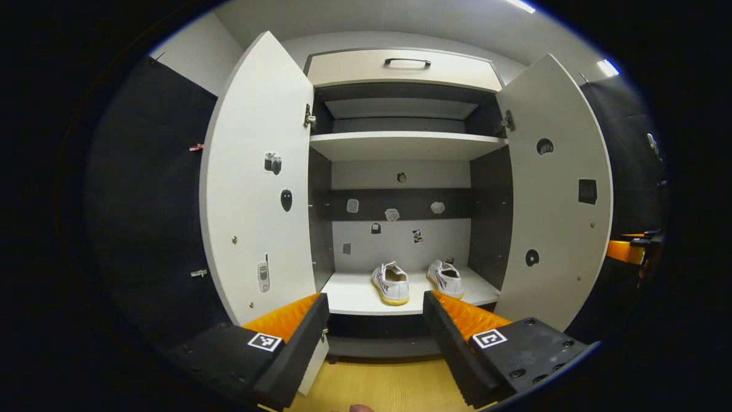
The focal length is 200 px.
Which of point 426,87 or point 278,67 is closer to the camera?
point 278,67

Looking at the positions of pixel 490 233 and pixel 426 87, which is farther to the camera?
pixel 490 233

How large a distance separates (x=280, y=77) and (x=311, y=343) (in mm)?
383

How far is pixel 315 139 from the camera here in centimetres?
41.5

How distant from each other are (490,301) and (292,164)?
57.3cm

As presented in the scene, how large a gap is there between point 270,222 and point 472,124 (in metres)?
0.659

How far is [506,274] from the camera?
353 mm

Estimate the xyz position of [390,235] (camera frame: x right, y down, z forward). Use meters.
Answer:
(0.083, 0.116, 0.662)

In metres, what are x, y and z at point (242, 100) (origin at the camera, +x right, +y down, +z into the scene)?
(-0.150, -0.142, 0.167)

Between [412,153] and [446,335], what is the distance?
545mm

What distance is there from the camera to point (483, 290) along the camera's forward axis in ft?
1.382

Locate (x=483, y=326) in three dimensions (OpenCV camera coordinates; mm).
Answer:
(64, 77, 73)

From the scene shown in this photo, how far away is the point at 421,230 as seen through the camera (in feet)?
2.143

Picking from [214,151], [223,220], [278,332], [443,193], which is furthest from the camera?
[443,193]

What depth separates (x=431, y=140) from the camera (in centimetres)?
42.0

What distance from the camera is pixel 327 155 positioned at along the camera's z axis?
567 mm

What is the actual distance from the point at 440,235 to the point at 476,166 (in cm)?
29.7

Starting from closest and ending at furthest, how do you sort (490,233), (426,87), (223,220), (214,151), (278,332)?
(278,332), (214,151), (223,220), (426,87), (490,233)

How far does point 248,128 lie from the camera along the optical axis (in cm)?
19.4

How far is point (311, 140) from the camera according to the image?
417 millimetres

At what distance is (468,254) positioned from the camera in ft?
2.091

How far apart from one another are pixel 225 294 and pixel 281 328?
12.1 cm

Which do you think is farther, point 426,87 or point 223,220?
point 426,87
